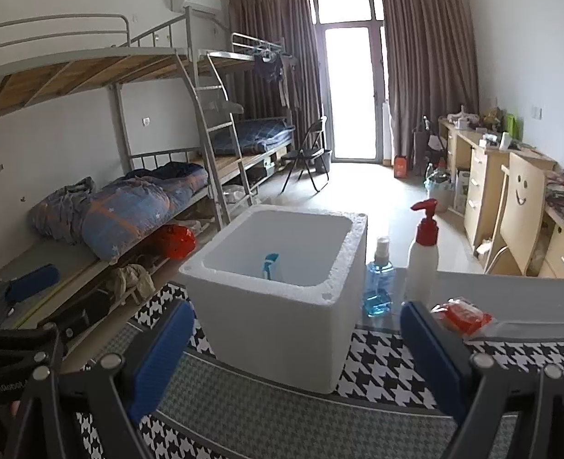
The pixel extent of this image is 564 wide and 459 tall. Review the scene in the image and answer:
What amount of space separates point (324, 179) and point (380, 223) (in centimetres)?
120.8

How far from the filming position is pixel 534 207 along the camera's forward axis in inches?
27.88

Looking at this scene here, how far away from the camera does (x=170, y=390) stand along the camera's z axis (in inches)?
12.33

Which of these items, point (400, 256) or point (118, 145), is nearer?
point (400, 256)

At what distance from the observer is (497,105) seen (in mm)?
2029

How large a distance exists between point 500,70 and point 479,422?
3.123 meters

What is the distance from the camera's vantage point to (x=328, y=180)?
3243 millimetres

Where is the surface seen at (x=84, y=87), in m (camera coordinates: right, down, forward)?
(-1.642, -1.145, 1.660)

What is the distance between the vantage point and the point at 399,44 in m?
2.711

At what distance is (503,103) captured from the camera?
6.127ft

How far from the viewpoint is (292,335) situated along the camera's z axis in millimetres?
255

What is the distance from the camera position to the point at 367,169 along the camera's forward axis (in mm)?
3507

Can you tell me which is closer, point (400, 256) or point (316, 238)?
point (316, 238)

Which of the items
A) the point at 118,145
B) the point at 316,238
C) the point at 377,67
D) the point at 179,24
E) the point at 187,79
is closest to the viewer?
the point at 316,238

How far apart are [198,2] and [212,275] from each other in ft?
12.303

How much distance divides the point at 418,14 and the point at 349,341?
3831mm

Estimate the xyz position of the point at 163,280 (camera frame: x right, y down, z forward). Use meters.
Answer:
(-0.800, 0.346, 1.767)

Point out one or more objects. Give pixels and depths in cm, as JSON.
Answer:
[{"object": "blue spray bottle", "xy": [378, 279], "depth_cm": 37.3}, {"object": "red soft packet", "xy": [460, 316], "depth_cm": 33.7}, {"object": "smiley-face chair", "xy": [520, 205], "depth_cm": 83.5}, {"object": "houndstooth-patterned table cover", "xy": [295, 427], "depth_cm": 26.1}, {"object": "blue cap", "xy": [268, 264], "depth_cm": 36.5}, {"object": "white foam box", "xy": [281, 302], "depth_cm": 23.7}]
